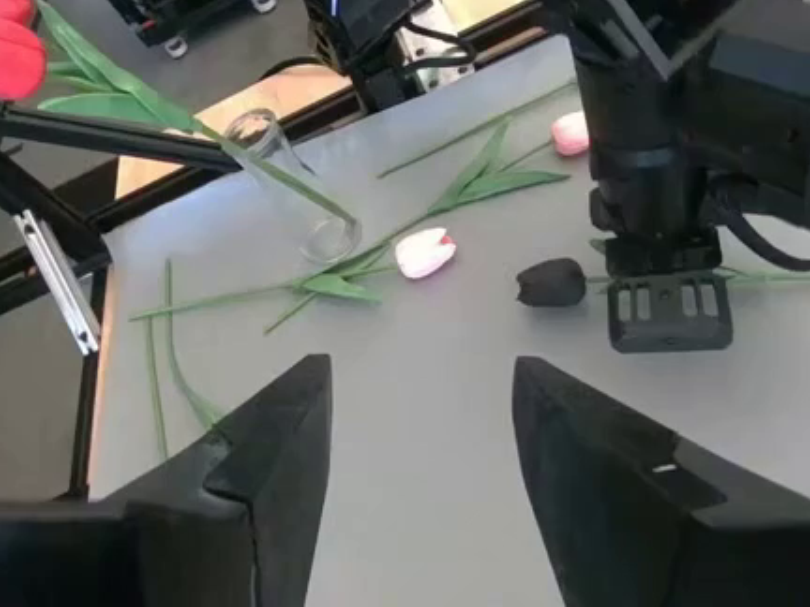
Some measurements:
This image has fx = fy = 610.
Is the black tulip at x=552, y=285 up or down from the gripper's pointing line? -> down
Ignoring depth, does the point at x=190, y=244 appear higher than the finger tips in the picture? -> yes
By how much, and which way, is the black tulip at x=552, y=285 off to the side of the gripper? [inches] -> right: 4.4 inches
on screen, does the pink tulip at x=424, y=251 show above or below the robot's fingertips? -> above
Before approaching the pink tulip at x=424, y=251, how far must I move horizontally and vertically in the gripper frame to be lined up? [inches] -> right: 1.2 inches and down: 3.8 inches
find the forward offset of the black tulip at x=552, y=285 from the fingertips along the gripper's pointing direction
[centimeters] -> 28.9 centimeters
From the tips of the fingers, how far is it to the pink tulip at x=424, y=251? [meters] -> 0.368 meters
